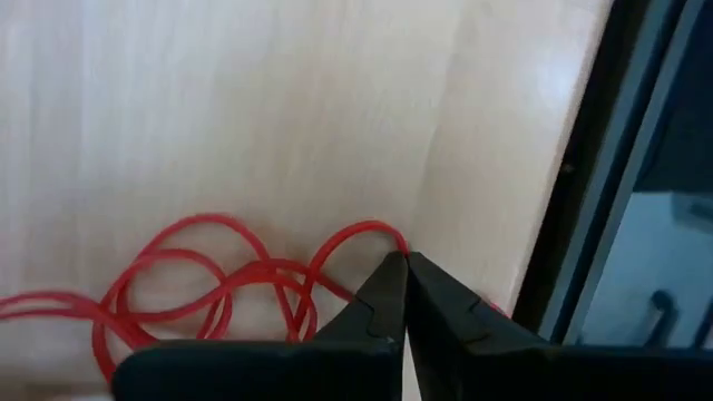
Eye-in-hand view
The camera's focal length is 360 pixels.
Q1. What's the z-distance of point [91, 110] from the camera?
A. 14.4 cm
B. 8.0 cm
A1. B.

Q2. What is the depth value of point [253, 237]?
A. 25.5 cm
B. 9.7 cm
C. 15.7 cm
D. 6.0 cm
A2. B.

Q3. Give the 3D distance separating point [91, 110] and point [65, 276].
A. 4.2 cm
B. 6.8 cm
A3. A.

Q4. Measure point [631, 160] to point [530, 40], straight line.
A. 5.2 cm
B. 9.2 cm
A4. A.

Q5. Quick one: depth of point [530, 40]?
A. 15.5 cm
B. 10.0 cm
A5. B.

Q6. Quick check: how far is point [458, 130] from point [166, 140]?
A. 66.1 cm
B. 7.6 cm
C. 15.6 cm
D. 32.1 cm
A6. B.

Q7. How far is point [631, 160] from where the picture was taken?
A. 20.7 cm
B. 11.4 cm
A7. B.

